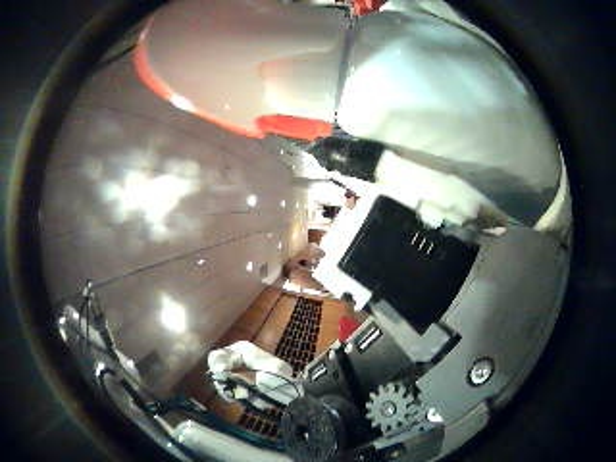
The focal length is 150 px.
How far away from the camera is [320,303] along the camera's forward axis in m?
4.031

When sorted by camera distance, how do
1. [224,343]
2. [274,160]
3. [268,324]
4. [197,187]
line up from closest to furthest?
[197,187], [224,343], [268,324], [274,160]

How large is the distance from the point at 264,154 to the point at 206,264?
9.226 feet

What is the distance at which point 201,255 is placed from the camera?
1993mm

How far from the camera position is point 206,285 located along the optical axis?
82.82 inches

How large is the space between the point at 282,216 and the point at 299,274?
7.028 feet

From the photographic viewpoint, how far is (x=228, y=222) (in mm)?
2563

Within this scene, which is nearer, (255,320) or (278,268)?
(255,320)

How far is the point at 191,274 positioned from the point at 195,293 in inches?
13.71

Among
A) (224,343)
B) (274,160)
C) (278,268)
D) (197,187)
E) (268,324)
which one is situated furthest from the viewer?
(278,268)

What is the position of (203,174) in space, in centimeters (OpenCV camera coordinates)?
(-161.3, -83.6, 189.5)

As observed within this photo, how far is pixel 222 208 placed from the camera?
2393 mm

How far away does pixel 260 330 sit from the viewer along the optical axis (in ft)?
9.504

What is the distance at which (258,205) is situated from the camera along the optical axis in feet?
11.378

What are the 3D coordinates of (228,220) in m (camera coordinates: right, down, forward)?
(-1.487, -0.144, 2.558)

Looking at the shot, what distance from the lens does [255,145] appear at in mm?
2990

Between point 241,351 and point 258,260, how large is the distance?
11.570 ft

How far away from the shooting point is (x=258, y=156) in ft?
10.423

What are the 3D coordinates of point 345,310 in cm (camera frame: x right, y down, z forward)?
(108.0, 233.9, 373.7)

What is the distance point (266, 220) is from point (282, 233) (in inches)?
44.10

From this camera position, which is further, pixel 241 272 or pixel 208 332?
pixel 241 272

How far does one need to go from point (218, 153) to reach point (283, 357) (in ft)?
13.229
